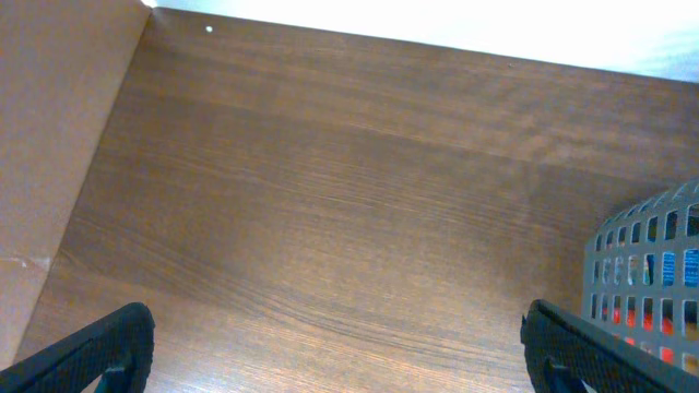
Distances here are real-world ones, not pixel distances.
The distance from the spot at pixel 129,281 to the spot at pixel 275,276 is 0.207 m.
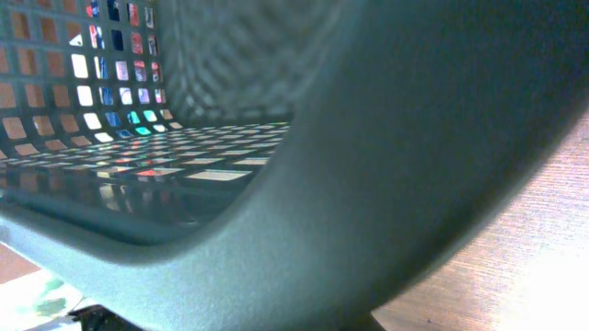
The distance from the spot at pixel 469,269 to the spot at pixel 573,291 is 0.071 m.
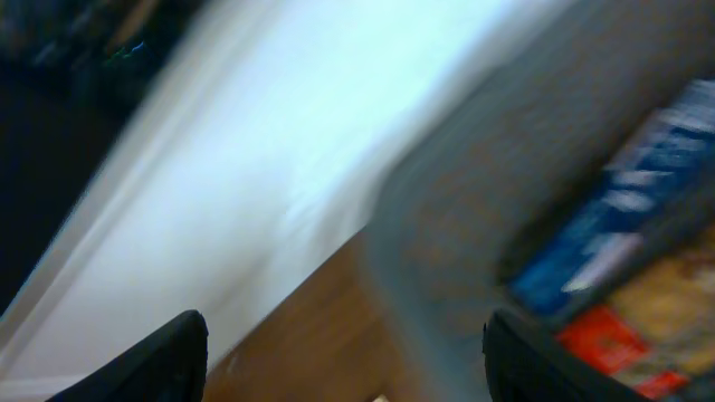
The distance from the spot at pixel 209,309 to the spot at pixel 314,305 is 0.185 m.
